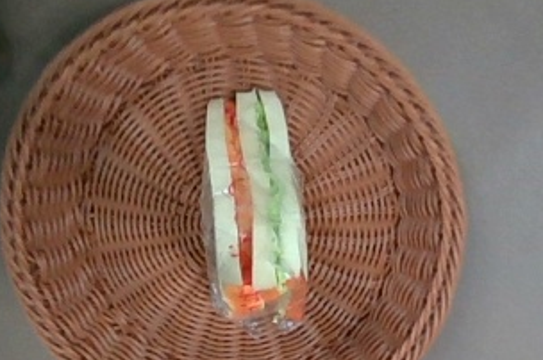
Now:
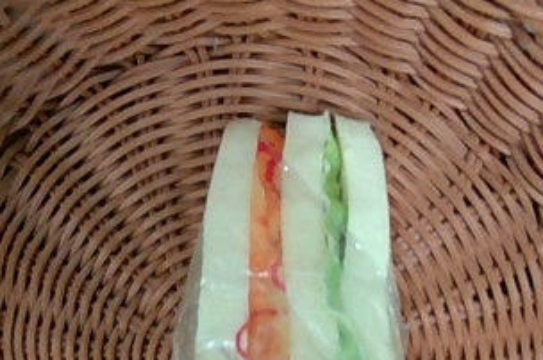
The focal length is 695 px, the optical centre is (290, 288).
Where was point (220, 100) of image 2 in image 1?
[203, 91]
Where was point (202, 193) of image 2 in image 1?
[202, 137]
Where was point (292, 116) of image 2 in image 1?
[238, 94]
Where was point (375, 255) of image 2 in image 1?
[283, 149]
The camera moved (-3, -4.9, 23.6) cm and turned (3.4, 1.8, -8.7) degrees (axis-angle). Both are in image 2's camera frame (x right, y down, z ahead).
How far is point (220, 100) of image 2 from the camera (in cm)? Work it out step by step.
In image 1: (203, 91)
Lens distortion: small
With the camera's turn undone = (203, 91) rotated by (-3.4, -1.8, 8.7) degrees = (210, 122)
Disparity in y = 122 − 100 = 22 px
Pixels from centre = 122 − 288 = -166 px
Depth = (focal length × move down − pixels from centre × move ahead) ÷ disparity = (695 × (-4.9) − (-166) × 23.6) ÷ 22 = (-3405.5 − (-3917.6)) ÷ 22 = 512.1 ÷ 22 = 23.3 cm
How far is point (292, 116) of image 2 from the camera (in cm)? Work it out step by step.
In image 1: (238, 94)
Lens distortion: small
With the camera's turn undone = (238, 94) rotated by (-3.4, -1.8, 8.7) degrees = (244, 130)
Disparity in x = 244 − 292 = -48 px
Pixels from centre = 244 − 290 = -46 px
Depth = (focal length × move right − pixels from centre × move ahead) ÷ disparity = (695 × (-3) − (-46) × 23.6) ÷ (-48) = (-2085 − (-1085.6)) ÷ (-48) = -999.4 ÷ (-48) = 20.8 cm
